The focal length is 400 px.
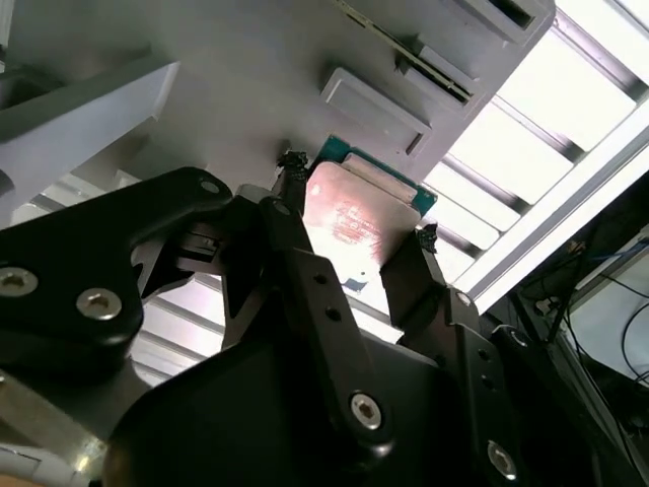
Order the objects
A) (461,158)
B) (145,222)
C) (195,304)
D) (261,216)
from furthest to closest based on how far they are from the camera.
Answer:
(195,304) → (461,158) → (261,216) → (145,222)

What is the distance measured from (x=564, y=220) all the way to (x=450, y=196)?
73mm

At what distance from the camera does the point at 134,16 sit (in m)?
0.189

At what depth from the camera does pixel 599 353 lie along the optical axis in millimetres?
1297

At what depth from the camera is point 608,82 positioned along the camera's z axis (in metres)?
0.201

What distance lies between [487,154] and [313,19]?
4.61 inches

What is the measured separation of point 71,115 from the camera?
0.127 metres

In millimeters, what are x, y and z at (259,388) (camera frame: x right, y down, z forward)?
(-10, 24, 66)

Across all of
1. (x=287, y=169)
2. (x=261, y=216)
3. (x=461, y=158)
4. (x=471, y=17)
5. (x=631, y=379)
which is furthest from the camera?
(x=631, y=379)

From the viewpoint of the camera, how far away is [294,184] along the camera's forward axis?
0.129 m

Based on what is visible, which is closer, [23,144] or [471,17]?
[23,144]

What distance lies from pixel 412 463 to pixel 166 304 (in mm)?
271

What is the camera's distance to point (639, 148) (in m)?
0.218

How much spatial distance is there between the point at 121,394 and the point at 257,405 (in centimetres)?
2.1

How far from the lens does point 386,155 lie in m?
0.218

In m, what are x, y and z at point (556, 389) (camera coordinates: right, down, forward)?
(0.056, 0.035, 0.095)

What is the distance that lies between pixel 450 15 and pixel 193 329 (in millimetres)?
267

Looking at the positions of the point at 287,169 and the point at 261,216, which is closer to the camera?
the point at 261,216

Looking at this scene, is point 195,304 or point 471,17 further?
point 195,304

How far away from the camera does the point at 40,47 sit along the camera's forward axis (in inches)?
7.81

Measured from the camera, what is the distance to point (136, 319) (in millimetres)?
65

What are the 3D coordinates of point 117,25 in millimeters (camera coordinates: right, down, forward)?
(-99, -104, 191)

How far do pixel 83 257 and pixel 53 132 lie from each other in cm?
7.4
